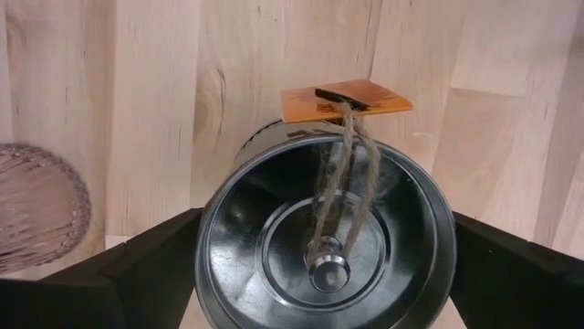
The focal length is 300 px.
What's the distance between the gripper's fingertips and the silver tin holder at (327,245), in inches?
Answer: I estimate 0.8 inches.
